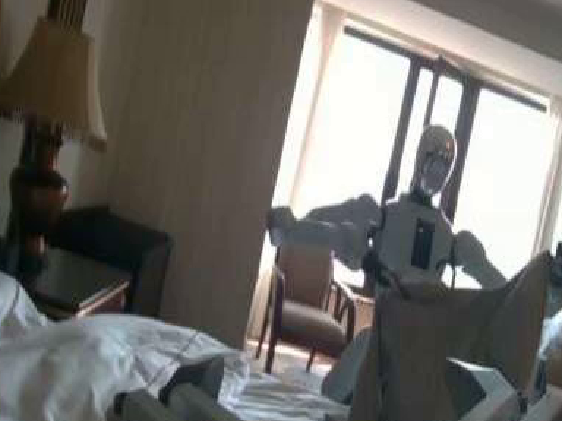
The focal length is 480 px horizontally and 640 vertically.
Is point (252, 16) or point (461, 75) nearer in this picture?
point (252, 16)

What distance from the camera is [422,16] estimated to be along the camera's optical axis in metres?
3.501

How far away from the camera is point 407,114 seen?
4.677 meters

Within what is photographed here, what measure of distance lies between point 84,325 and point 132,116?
88.46 inches

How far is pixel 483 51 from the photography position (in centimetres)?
367.8

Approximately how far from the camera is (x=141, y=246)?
9.154 ft

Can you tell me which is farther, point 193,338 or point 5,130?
point 5,130

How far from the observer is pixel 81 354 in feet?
3.744

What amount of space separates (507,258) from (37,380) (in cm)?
453.5

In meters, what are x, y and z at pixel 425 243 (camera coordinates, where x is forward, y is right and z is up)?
(1.799, 0.557, -0.094)

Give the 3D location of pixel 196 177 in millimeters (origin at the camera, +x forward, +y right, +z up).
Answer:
(3415, -585, 175)

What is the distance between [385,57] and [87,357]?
409.4 cm

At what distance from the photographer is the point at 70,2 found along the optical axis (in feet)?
7.719

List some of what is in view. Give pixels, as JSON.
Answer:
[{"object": "bright window", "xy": [505, 173]}]

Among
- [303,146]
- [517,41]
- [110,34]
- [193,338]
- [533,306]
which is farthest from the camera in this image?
[303,146]

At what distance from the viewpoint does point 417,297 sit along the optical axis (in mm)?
1403

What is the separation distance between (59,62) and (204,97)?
1.595m

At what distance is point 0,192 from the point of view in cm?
211.4
